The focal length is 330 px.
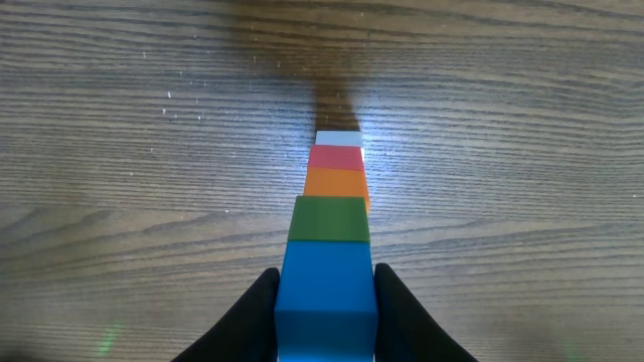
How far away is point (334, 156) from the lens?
157 mm

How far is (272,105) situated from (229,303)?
0.542ft

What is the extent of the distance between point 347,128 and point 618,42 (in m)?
0.143

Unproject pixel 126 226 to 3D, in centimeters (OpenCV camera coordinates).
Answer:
(-13.6, 3.0, 22.9)

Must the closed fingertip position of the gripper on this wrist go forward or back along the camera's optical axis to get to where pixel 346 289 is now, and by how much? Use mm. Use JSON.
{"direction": "back", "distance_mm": 18}

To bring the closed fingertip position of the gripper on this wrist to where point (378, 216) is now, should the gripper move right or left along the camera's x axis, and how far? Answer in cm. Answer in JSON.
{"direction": "right", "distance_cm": 3.8}

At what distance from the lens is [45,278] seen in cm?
25.4

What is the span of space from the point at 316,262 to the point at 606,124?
0.650 feet

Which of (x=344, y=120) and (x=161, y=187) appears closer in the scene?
(x=344, y=120)

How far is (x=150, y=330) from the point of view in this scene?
0.921ft

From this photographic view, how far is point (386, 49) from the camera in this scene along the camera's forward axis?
171 millimetres

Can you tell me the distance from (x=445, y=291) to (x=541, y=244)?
74 mm

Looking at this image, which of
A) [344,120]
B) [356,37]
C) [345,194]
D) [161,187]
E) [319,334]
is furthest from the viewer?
[161,187]

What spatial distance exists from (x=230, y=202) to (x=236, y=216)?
0.037ft

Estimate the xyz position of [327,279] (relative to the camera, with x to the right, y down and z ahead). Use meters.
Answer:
(0.002, 0.024, 0.083)

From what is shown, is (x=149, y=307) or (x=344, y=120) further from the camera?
(x=149, y=307)

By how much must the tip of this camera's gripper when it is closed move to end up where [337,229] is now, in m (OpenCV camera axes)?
(0.005, -0.017, -0.001)

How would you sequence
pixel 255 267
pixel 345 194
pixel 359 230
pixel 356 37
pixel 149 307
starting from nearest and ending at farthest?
pixel 359 230 → pixel 345 194 → pixel 356 37 → pixel 255 267 → pixel 149 307

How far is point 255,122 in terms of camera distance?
0.192m

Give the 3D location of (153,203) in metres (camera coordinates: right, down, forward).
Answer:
(-0.112, 0.013, 0.220)

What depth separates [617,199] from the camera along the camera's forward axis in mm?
208

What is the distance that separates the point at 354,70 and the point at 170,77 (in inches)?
3.98

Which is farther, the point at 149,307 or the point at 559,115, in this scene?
the point at 149,307

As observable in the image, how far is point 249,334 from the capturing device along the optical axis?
0.063m

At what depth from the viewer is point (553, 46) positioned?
0.168 m

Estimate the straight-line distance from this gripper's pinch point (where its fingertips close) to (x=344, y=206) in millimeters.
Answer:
26

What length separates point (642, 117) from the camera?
7.21 inches
